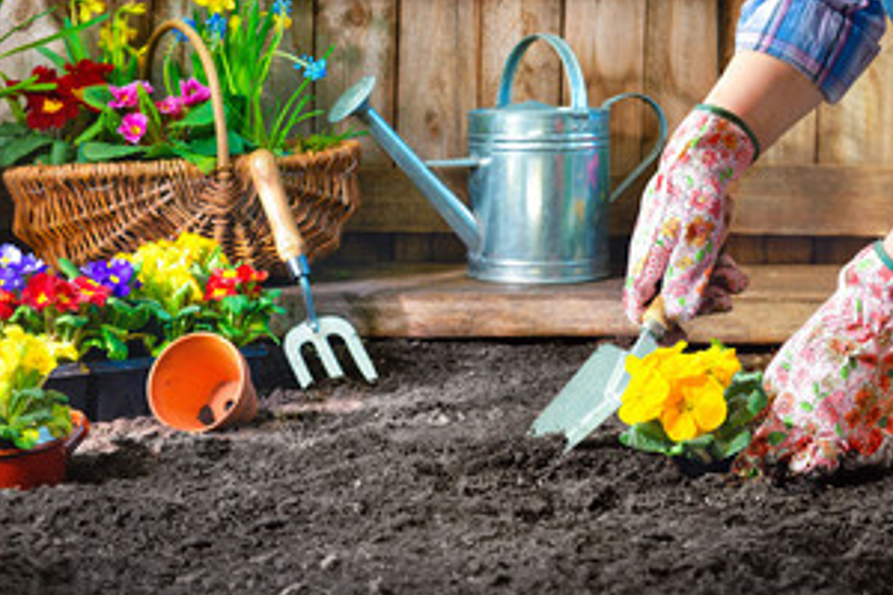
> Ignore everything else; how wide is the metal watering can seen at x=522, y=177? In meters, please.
Looks like 0.354 meters.
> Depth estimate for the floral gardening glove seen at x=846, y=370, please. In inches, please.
Its depth is about 69.7 inches.
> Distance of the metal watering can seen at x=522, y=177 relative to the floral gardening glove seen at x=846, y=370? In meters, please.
I get 0.897 meters.
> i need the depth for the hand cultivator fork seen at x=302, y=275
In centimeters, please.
236.6 centimeters from the camera.
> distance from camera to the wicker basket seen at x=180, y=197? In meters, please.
It's about 2.444 meters away.
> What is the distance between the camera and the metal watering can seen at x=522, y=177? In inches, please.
The camera is 102.7 inches from the metal watering can seen at x=522, y=177.
